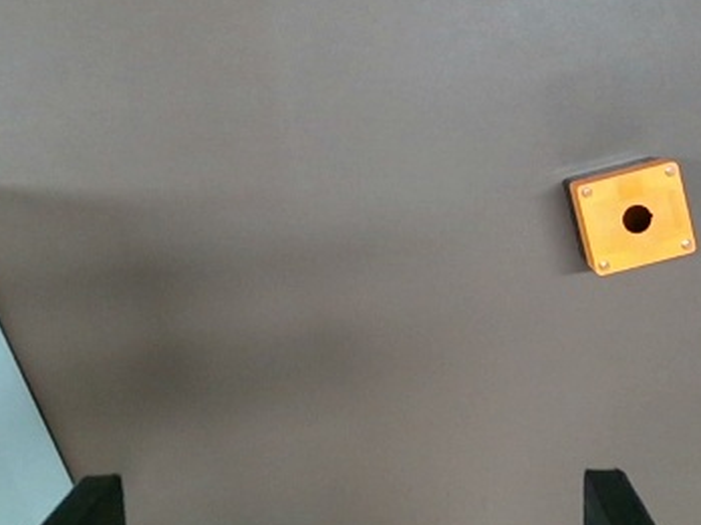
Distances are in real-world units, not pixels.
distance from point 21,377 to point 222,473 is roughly 19.3 cm
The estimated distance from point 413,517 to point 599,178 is 34.0 cm.
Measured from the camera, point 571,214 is 63.1 cm away.
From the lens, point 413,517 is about 70.2 cm away.
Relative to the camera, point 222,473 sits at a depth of 71.0 cm.
